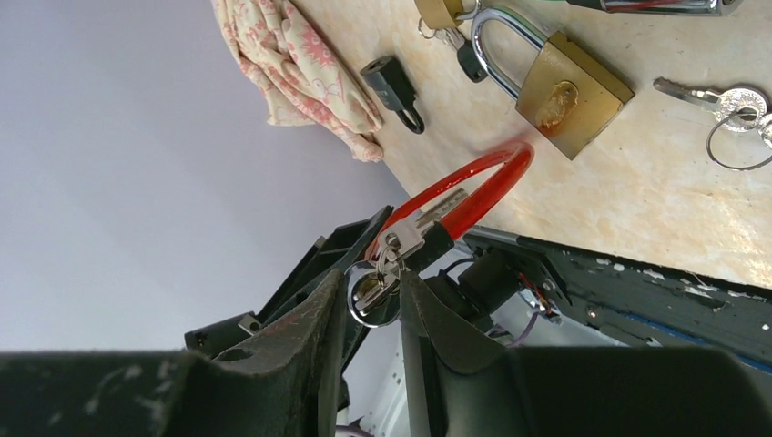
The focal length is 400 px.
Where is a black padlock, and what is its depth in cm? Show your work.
Location: (384, 76)
Edge pixels: (384, 106), (412, 84)
Apparent size = √((412 - 384)² + (106 - 84)²) = 36 px
Real size ≈ 3.7 cm
Distance from the camera = focal length × real size / apparent size = 400 × 3.7 / 36 = 41.1 cm
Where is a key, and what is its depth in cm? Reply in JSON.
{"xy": [452, 36], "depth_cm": 28.1}
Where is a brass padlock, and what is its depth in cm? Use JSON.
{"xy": [572, 96], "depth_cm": 20.4}
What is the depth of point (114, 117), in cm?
66.1
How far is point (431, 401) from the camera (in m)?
0.073
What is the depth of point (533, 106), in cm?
23.4
